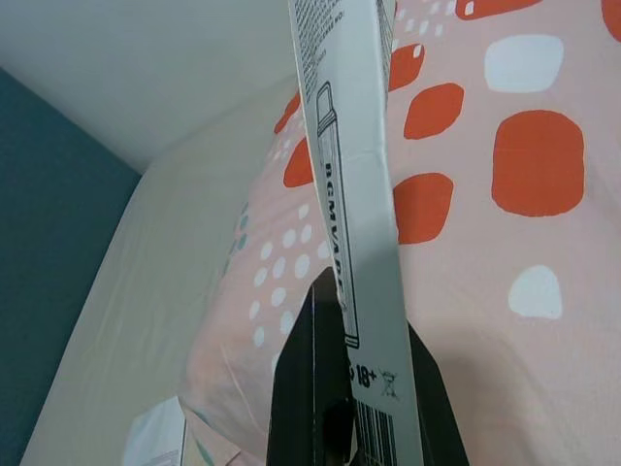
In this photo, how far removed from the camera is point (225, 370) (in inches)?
9.61

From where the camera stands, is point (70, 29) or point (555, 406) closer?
point (555, 406)

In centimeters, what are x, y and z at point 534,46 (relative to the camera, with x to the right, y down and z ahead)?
(14.6, -11.9, 25.6)

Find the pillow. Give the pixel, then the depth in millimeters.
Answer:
(514, 164), 203 millimeters

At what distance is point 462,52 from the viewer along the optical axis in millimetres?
273

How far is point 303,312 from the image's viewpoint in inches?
3.25

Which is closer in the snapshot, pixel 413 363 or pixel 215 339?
pixel 413 363

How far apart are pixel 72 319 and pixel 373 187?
37.25 inches

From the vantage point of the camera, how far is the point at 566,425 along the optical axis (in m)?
0.142

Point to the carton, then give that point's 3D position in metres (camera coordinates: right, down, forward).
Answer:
(343, 184), at (0.005, -0.007, 0.067)

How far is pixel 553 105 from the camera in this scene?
22.2cm

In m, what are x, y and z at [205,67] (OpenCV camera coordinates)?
(-0.224, -0.337, 0.819)

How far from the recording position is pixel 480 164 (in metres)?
0.210

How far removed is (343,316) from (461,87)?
0.727 feet

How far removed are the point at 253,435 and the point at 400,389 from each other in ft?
0.684

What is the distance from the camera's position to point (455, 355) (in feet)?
0.546

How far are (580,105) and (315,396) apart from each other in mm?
235

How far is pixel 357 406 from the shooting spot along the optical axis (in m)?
0.070

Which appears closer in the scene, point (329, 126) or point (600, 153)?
point (329, 126)
